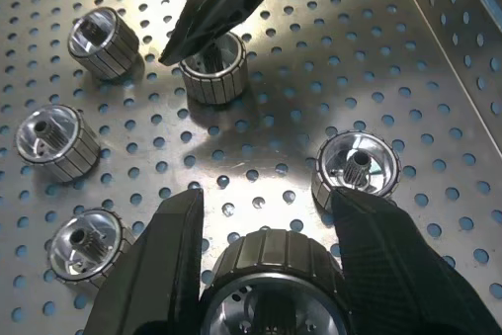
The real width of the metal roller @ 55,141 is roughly 3.3 centimeters.
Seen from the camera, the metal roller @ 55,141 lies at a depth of 19.1 centimeters.
